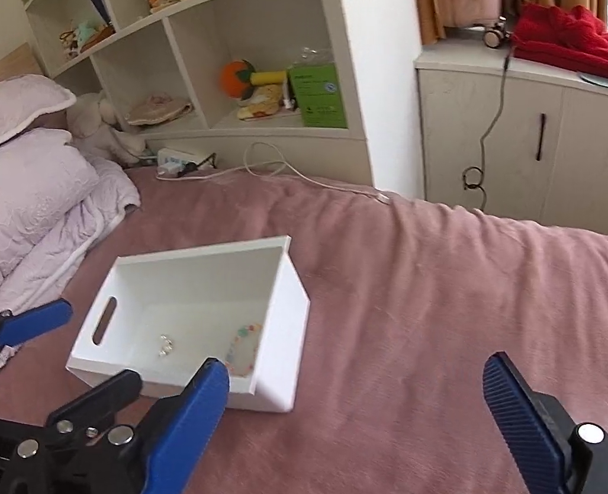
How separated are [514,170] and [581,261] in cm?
54.0

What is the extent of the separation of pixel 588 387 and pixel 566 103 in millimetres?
667

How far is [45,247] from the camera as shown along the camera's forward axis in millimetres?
615

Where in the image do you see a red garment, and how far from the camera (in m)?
(606,49), 0.542 m

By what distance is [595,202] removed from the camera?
731 mm

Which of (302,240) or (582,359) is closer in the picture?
(582,359)

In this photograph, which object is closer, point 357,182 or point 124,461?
point 124,461

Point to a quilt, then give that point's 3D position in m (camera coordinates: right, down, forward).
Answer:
(397, 309), at (0.108, 0.073, 0.410)

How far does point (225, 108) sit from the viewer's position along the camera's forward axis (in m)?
0.799

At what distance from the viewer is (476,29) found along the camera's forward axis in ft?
2.952

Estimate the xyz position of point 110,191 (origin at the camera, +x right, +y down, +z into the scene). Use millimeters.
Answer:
(-436, -125, 726)

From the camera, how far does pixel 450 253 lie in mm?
438

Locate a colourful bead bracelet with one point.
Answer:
[245,346]

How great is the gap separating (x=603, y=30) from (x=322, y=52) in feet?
2.622

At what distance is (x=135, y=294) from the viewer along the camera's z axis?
52.7 centimetres

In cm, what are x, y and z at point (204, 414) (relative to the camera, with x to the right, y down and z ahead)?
(-3.1, 4.9, 9.8)

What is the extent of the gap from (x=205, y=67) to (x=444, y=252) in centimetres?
63.0

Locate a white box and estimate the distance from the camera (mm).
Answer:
(292,316), 398 mm

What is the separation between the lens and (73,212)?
2.211 feet

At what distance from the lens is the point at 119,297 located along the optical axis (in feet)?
1.628

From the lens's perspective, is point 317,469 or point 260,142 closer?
point 317,469
